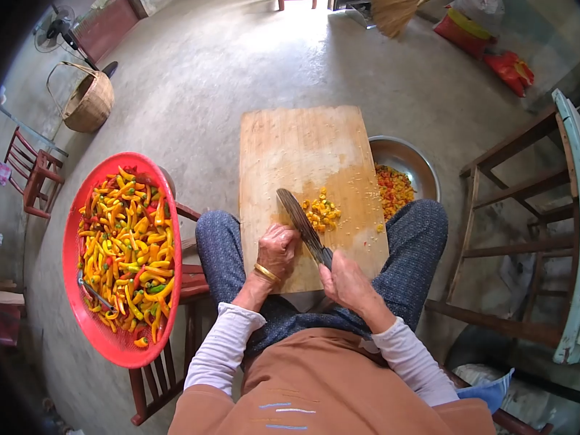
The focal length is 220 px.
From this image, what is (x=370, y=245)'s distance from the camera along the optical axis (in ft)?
1.48

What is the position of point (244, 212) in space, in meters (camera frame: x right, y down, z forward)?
(-0.098, -0.012, 0.477)

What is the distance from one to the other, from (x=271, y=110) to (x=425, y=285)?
0.54 m

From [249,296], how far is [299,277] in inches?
4.60

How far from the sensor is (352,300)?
0.31 m

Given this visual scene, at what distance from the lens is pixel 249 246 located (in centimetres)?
46.0

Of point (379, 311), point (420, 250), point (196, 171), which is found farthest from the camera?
point (196, 171)

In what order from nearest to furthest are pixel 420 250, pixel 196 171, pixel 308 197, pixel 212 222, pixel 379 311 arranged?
pixel 379 311, pixel 420 250, pixel 212 222, pixel 308 197, pixel 196 171

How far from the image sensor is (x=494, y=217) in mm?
730

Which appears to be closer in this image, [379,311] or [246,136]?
[379,311]

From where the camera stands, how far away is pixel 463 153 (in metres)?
0.81

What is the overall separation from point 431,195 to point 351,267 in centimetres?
57.5

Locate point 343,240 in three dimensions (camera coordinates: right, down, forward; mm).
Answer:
(112, 49, 456)

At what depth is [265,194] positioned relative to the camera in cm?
48.3

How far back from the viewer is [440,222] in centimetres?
35.9

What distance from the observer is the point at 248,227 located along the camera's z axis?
18.50 inches

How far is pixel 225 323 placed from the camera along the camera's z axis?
33.6cm

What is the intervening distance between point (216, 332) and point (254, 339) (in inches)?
3.89

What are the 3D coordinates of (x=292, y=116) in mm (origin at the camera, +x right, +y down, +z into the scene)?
(2, -256, 524)

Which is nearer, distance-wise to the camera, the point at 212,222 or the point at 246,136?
the point at 212,222

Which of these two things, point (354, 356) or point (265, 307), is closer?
point (354, 356)

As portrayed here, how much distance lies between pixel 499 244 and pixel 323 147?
1.01m

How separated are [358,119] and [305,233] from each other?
0.33 metres
